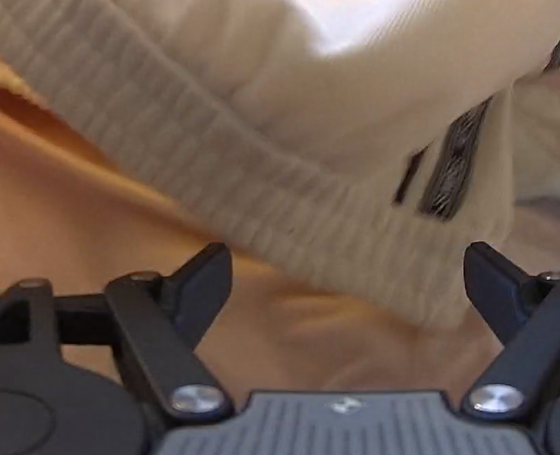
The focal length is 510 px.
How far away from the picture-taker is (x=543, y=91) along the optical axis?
0.35 meters

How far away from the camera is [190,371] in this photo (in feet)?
0.23

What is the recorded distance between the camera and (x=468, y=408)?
58 millimetres

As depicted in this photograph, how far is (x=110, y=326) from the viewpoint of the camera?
90mm

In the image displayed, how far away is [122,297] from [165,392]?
0.03 metres

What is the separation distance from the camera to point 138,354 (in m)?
0.07

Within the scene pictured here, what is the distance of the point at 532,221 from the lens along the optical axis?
253mm

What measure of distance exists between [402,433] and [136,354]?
0.04 meters

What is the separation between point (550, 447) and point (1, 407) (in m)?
0.07

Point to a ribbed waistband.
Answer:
(175,110)

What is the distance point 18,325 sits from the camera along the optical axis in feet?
0.28

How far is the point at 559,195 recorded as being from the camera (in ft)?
0.87

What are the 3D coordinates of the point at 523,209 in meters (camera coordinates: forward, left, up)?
(0.261, -0.133, 0.007)

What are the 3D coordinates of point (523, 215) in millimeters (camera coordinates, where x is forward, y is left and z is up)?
(257, -131, 3)
